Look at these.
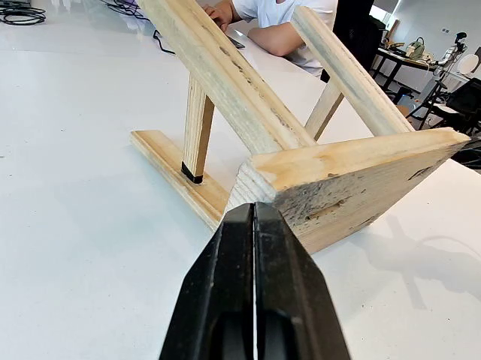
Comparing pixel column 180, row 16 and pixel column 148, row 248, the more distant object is pixel column 148, row 248.
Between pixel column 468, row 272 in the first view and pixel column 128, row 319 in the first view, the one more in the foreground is pixel column 128, row 319 in the first view.
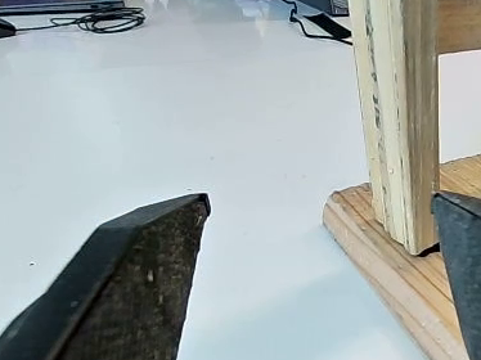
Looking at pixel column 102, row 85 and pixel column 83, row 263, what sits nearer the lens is pixel column 83, row 263.
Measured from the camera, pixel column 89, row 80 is 476 millimetres away.
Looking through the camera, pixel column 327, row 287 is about 200 millimetres away.
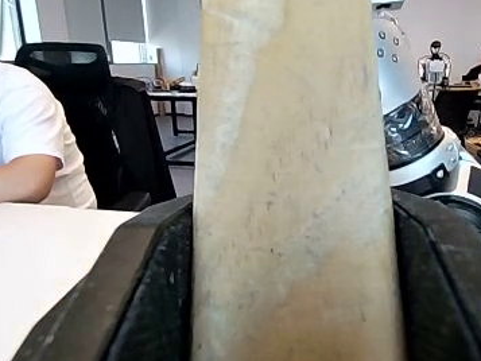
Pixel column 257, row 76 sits 78 millimetres from the camera.
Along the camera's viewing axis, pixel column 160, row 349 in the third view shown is 64 millimetres out.
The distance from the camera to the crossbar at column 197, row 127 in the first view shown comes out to 188 millimetres.
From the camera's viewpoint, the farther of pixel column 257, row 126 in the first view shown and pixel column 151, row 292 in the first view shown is pixel column 151, row 292 in the first view shown.
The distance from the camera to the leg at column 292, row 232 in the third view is 73 millimetres.
